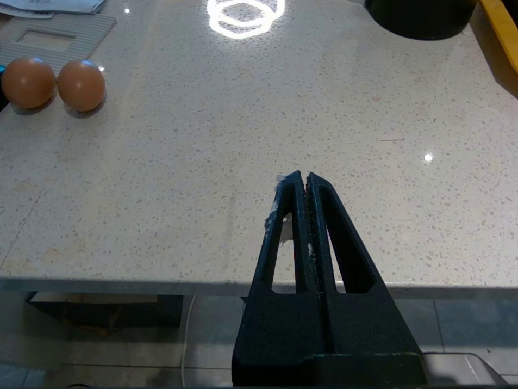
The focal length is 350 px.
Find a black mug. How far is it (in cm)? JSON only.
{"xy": [422, 19], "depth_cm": 43.0}
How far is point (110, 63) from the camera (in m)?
0.422
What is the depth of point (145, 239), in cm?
30.2
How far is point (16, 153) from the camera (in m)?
0.352
